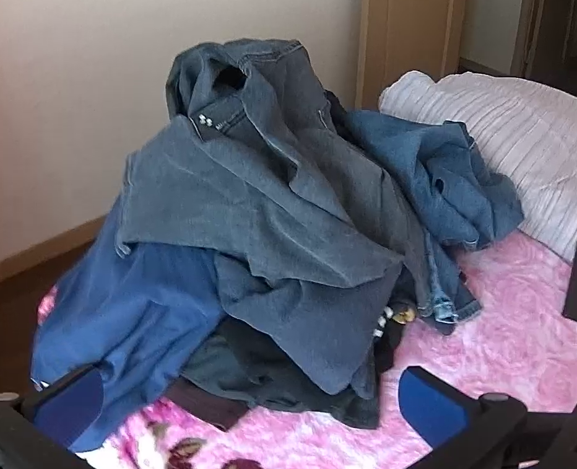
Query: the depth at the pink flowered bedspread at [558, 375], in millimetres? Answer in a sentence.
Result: The pink flowered bedspread at [558, 375] lies at roughly 563 millimetres from the camera.
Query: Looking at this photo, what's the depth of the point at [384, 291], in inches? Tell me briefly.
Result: The depth of the point at [384, 291] is 19.5 inches.
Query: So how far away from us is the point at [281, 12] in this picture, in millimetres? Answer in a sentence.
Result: The estimated depth of the point at [281, 12] from the camera is 1586 millimetres.
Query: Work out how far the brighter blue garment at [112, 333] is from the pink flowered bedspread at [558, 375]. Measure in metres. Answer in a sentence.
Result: The distance separating the brighter blue garment at [112, 333] and the pink flowered bedspread at [558, 375] is roughly 0.602 metres.
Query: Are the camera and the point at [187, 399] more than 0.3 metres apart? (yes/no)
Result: yes
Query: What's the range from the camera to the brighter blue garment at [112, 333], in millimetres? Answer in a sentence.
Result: The distance between the lens and the brighter blue garment at [112, 333] is 476 millimetres.
